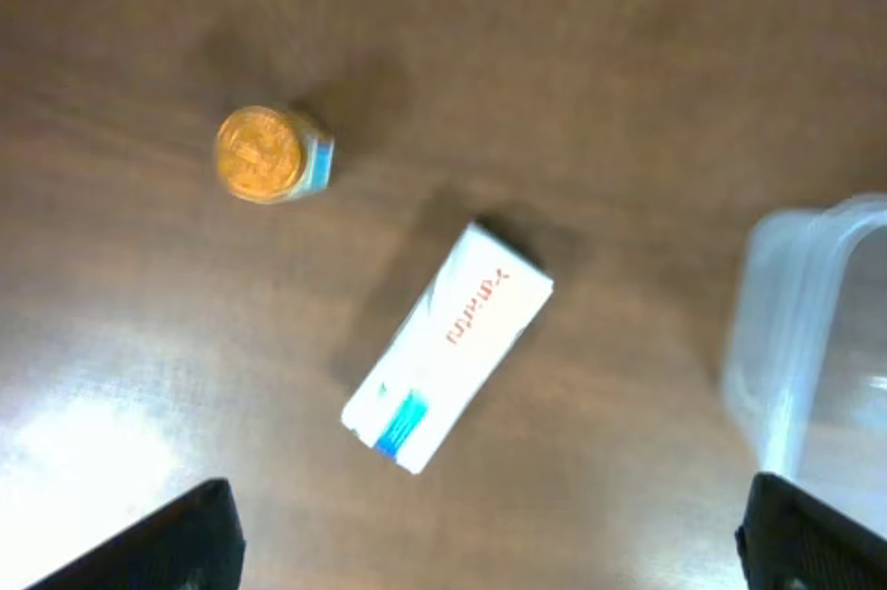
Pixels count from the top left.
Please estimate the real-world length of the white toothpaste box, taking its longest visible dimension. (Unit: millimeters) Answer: 122
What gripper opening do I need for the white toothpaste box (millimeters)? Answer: 49
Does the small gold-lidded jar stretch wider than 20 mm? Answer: Yes.
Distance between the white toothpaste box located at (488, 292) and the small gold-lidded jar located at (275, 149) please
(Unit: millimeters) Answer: 116
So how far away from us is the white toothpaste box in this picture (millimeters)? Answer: 292
